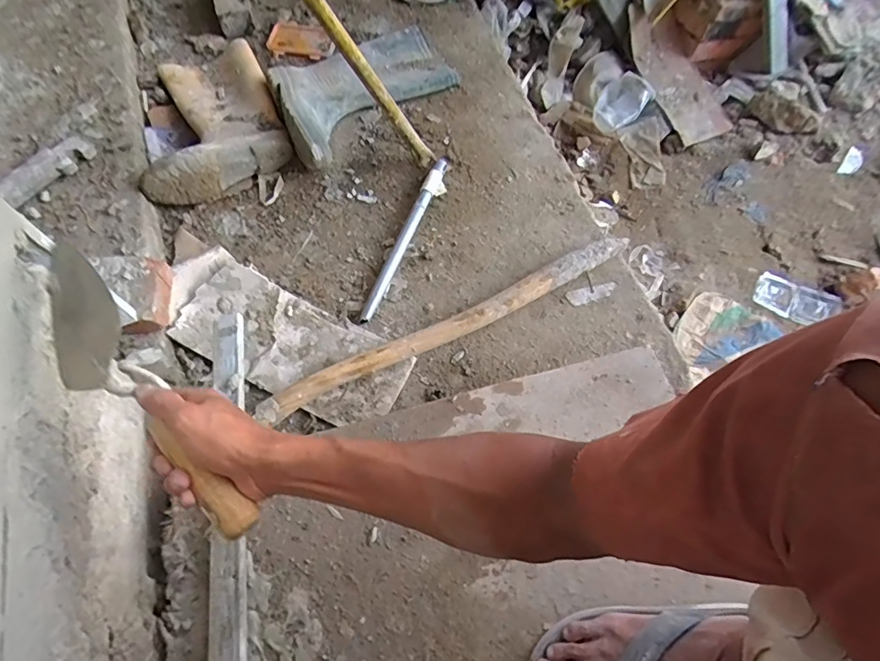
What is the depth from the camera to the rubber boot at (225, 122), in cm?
93.6
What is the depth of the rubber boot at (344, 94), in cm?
96.1
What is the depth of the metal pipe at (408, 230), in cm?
84.7
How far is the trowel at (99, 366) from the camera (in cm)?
43.0
